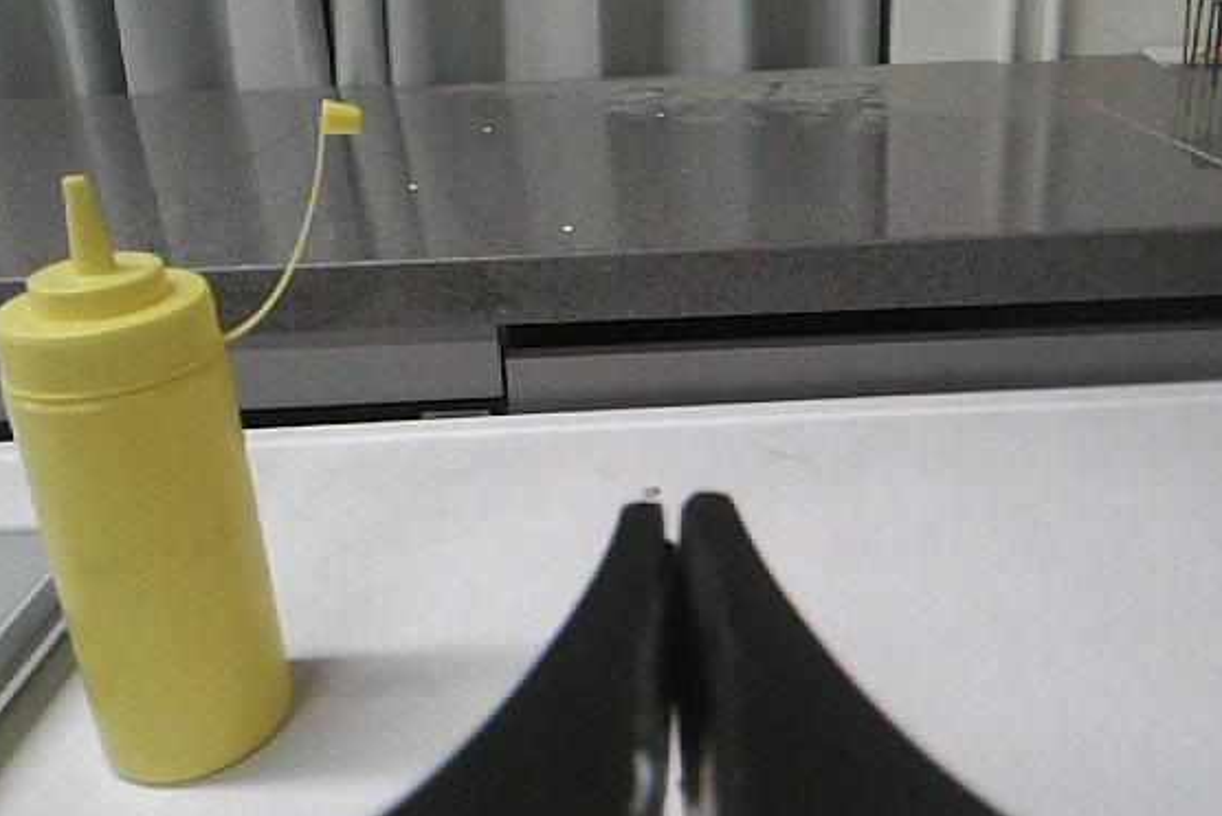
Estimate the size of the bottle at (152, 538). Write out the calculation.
Physical span: about 20.0 cm
Edge pixels: (69, 176), (207, 772)
Apparent span = sqrt((207 - 69)^2 + (772 - 176)^2) = 612 px
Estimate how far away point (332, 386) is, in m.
0.618
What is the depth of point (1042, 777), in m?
0.352
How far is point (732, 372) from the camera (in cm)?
62.0
